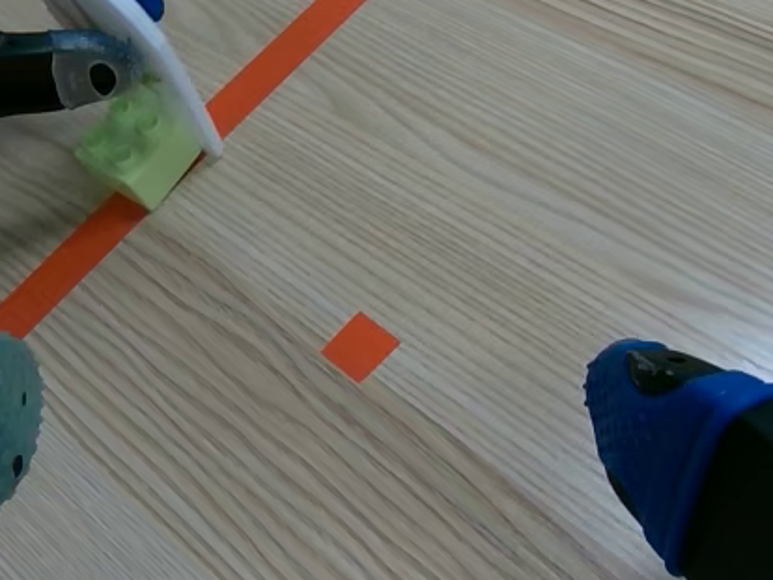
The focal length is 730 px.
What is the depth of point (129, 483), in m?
0.24
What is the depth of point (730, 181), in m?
0.25
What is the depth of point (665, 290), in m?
0.24
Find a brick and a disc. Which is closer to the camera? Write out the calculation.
Brick: pixel (139, 142), depth ≈ 26.9 cm
Disc: pixel (122, 17), depth ≈ 23.1 cm
Depths: 23.1 < 26.9
Answer: disc
